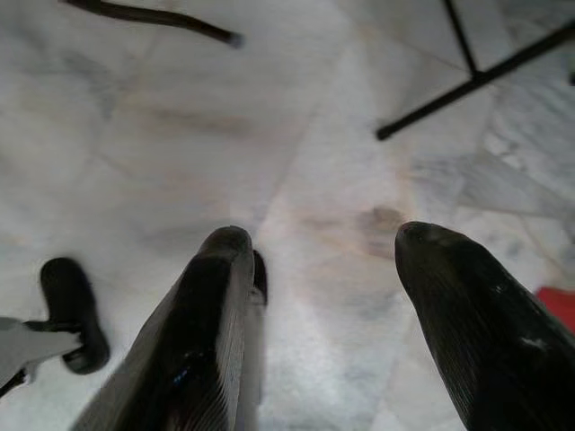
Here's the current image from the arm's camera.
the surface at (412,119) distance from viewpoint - 623 mm
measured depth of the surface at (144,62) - 662 mm
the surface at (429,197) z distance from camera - 678 mm
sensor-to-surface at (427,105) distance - 602 mm
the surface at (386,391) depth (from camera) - 641 mm
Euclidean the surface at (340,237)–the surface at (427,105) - 269 mm
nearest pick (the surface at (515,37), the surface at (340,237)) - the surface at (340,237)
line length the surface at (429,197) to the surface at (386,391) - 360 mm
